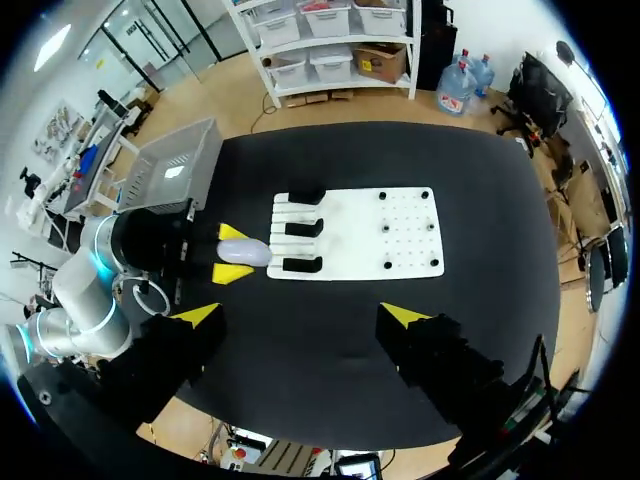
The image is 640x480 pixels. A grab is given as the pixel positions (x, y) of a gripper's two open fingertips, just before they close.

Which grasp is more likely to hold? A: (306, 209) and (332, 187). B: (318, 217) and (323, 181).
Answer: B

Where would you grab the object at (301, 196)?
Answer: [[309, 188], [309, 212]]

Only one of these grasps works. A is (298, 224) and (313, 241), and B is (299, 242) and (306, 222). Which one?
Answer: B

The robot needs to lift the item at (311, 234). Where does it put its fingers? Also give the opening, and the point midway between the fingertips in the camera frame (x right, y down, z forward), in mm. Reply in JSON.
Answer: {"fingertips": [[306, 243], [307, 219]], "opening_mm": 41, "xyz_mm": [-1, -2, 351]}

